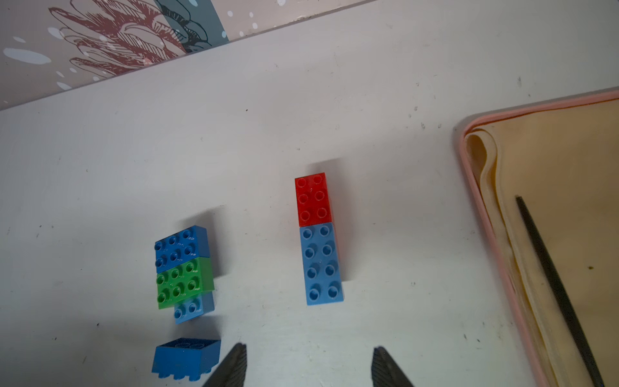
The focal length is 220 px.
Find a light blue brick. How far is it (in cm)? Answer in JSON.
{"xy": [320, 238], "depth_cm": 19.8}
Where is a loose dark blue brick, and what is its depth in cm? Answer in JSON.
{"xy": [185, 358], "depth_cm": 19.6}
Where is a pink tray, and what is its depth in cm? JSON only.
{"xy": [468, 134], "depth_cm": 22.1}
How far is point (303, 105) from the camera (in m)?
0.299
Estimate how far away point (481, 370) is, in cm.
17.9
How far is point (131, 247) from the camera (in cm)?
28.0
